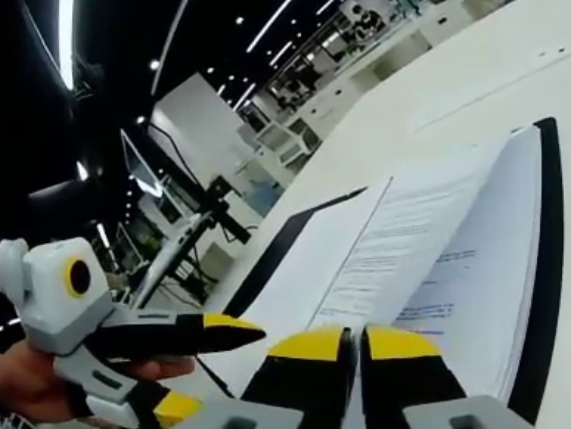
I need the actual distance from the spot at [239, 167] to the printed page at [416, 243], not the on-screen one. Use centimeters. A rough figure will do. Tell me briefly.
The distance of the spot at [239, 167] from the printed page at [416, 243] is about 428 cm.
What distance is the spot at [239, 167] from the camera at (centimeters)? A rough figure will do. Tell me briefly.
The depth of the spot at [239, 167] is 439 cm.
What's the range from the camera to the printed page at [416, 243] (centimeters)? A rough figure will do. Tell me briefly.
The printed page at [416, 243] appears at a camera distance of 23 cm.
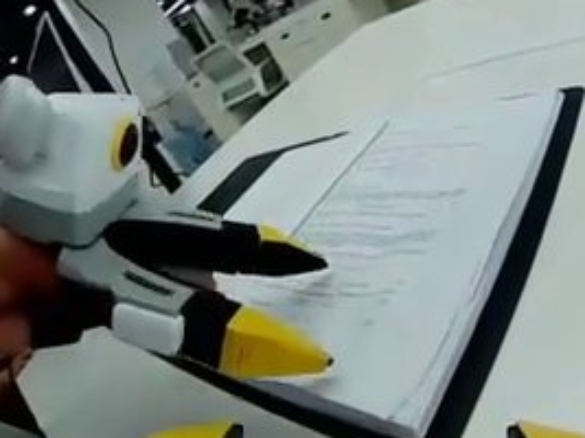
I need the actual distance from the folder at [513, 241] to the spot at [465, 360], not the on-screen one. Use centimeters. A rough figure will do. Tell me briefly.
The distance of the folder at [513, 241] from the spot at [465, 360] is about 8 cm.
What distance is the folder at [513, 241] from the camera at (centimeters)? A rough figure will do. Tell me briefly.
The depth of the folder at [513, 241] is 24 cm.
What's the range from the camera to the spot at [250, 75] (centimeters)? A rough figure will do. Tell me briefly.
The spot at [250, 75] appears at a camera distance of 332 cm.
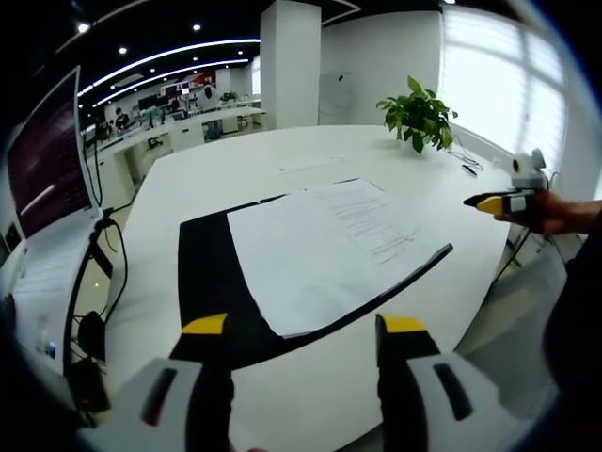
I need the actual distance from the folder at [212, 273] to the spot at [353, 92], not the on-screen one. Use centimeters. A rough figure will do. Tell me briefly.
The distance of the folder at [212, 273] from the spot at [353, 92] is about 331 cm.
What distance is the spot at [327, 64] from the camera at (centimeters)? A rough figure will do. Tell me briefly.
The depth of the spot at [327, 64] is 267 cm.
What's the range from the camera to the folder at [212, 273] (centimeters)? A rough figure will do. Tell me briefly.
The folder at [212, 273] appears at a camera distance of 28 cm.
